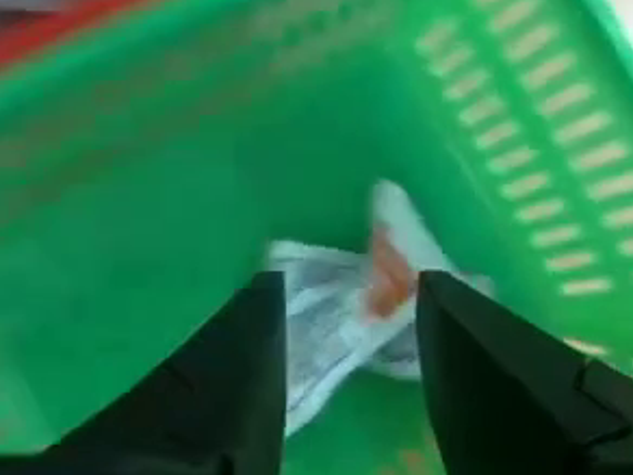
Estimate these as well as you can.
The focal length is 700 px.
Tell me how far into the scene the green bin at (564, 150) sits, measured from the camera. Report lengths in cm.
The depth is 15.8 cm.
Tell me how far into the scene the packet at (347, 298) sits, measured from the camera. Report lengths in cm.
The depth is 16.5 cm.
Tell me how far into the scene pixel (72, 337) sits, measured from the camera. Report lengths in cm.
The depth is 16.0 cm.
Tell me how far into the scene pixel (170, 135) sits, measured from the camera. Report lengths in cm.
The depth is 16.1 cm.
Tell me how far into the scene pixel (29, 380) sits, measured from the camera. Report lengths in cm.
The depth is 15.7 cm.
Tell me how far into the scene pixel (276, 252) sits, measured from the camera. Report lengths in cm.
The depth is 16.8 cm.
